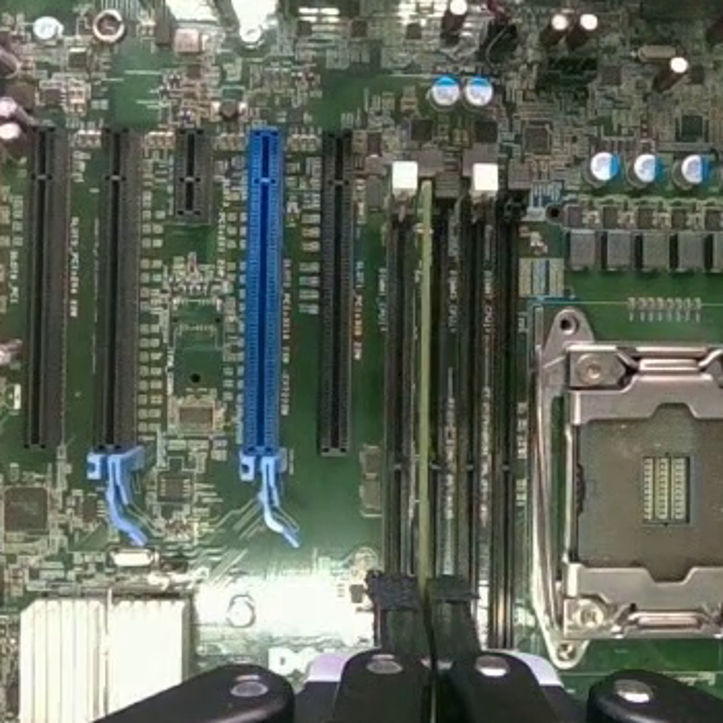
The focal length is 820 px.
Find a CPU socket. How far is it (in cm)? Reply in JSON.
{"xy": [664, 480], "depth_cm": 23.5}
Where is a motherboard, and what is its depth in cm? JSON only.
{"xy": [269, 300], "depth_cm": 22.9}
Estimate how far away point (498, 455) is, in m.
0.235
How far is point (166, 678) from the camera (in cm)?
22.4
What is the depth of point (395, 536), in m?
0.234
